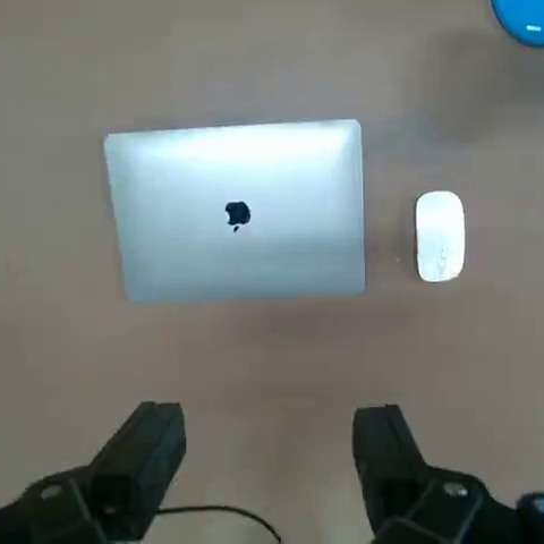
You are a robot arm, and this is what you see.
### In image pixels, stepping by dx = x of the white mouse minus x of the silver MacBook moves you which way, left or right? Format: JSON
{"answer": "right"}

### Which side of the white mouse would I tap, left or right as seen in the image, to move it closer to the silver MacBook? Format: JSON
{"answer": "right"}

